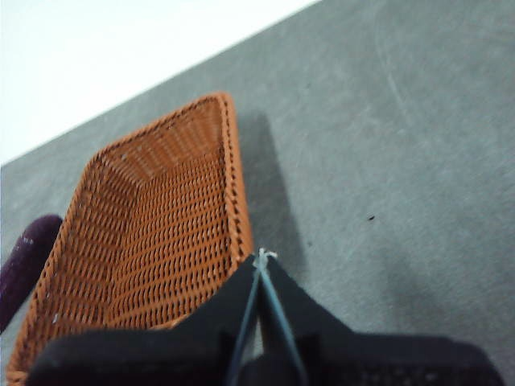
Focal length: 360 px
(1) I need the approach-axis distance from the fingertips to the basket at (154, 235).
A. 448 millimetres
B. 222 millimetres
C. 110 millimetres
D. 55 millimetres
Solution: B. 222 millimetres
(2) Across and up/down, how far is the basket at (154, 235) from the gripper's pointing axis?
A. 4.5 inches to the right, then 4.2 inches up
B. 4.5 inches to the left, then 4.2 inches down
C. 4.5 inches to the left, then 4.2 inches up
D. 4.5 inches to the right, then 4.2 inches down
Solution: B. 4.5 inches to the left, then 4.2 inches down
